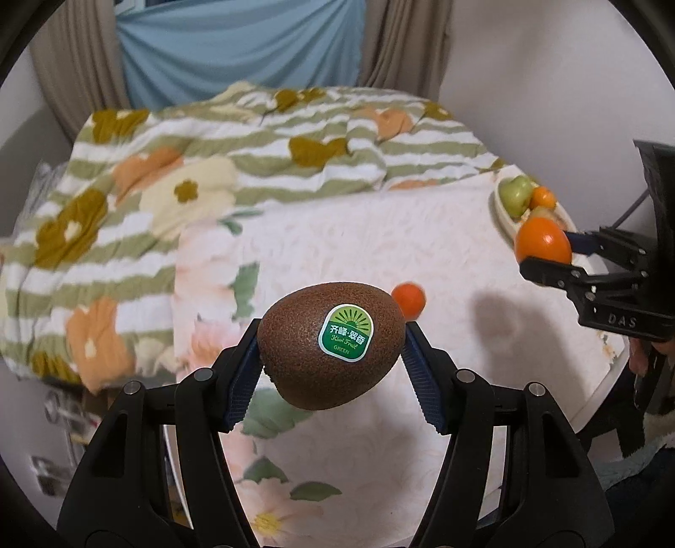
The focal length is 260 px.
[INFO] the spot at pixel 133,252 camera distance (mm): 488
[INFO] the spot at pixel 233,196 / the spot at pixel 236,342 distance (mm): 473
[INFO] estimated 3D distance, the spot at pixel 462,203 to the spot at pixel 440,65 (mm): 1219
